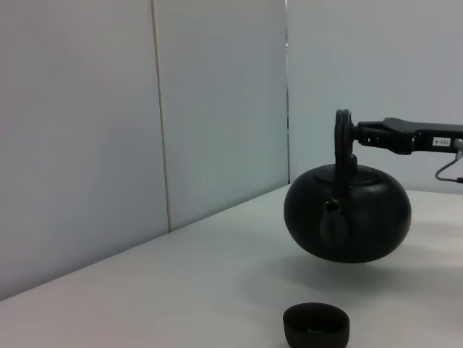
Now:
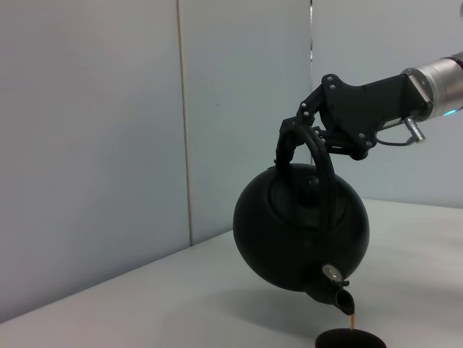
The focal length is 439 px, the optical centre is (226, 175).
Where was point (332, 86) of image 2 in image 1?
moved
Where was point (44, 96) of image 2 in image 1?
[20, 85]
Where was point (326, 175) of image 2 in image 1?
moved
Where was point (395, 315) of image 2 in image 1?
[361, 293]
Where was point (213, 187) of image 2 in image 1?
[191, 175]
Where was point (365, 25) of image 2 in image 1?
[339, 16]
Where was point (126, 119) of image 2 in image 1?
[103, 109]
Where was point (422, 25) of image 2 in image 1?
[393, 17]
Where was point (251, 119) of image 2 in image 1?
[228, 108]
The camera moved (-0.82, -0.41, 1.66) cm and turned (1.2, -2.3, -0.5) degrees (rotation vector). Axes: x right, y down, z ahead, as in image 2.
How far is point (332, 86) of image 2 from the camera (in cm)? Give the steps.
In image 1: it moved, so can't triangulate
Estimated depth ~ 39.5 cm
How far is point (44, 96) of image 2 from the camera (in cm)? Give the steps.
In image 1: (20, 85)
Lens distortion: small
Corrected for the turn = (20, 85) rotated by (-1.2, 2.3, 0.5) degrees = (43, 94)
Parallax in y = 94 - 96 = -2 px, too small to triangulate
Estimated depth ~ 46.8 cm
